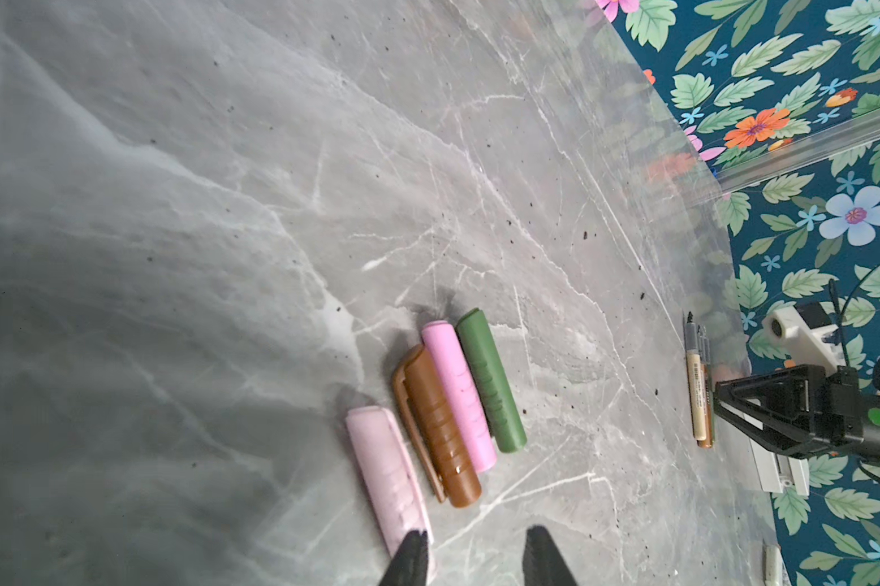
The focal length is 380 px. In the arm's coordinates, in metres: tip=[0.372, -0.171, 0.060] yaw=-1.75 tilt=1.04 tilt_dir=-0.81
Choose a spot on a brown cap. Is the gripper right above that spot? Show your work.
Brown cap: pixel (417, 382)
Spot straight below the gripper: (389, 534)
Gap right in the image ~ 0.005 m
Gap up in the image ~ 0.046 m
Image right, in the arm's axes = (cos(yaw), sin(yaw)) = (cos(-1.75), sin(-1.75)) = (-0.178, -0.984)
Image up, in the arm's axes = (-sin(yaw), cos(yaw)) = (0.984, -0.178)
Move = gap right * image right + gap up * image up = 0.005 * (-0.178, -0.984) + 0.046 * (0.984, -0.178) = (0.044, -0.013) m
Goal = tip + move = (0.372, -0.171) + (0.044, -0.013) = (0.416, -0.184) m
Length of the move = sqrt(0.044**2 + (-0.013)**2) = 0.046 m
Lined up (within 0.02 m)? 0.046 >= 0.02, so no
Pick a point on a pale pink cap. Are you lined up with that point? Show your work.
Pale pink cap: pixel (439, 335)
Spot straight below the gripper: (389, 534)
Gap right in the image ~ 0.013 m
Gap up in the image ~ 0.063 m
Image right, in the arm's axes = (cos(yaw), sin(yaw)) = (cos(-1.75), sin(-1.75)) = (-0.178, -0.984)
Image up, in the arm's axes = (-sin(yaw), cos(yaw)) = (0.984, -0.178)
Move = gap right * image right + gap up * image up = 0.013 * (-0.178, -0.984) + 0.063 * (0.984, -0.178) = (0.060, -0.024) m
Goal = tip + move = (0.372, -0.171) + (0.060, -0.024) = (0.432, -0.195) m
Length of the move = sqrt(0.060**2 + (-0.024)**2) = 0.065 m
Lined up (within 0.02 m)? 0.065 >= 0.02, so no
